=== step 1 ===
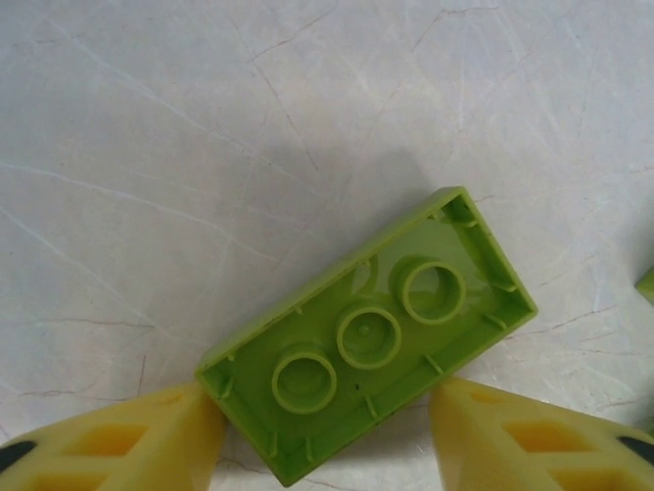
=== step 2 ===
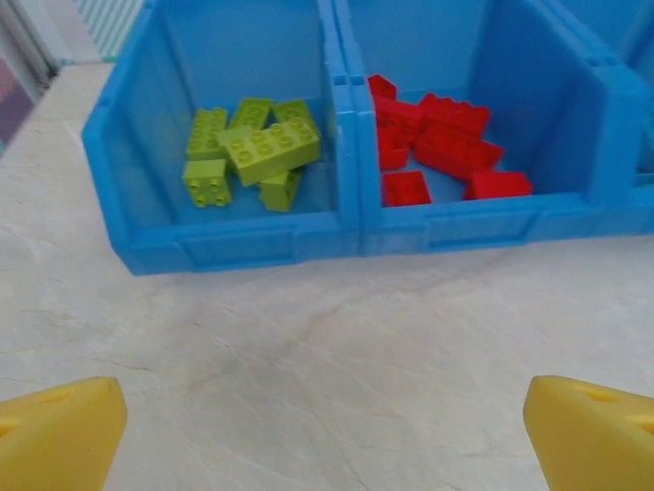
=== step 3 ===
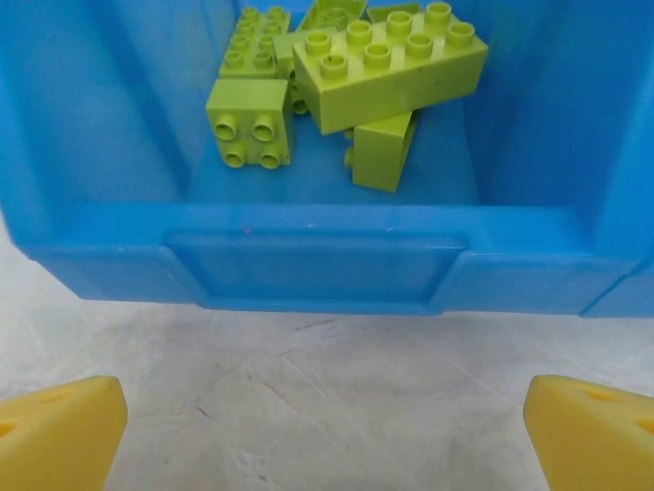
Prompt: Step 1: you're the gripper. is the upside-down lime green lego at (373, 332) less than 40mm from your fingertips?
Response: yes

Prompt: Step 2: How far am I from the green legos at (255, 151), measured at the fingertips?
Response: 230mm

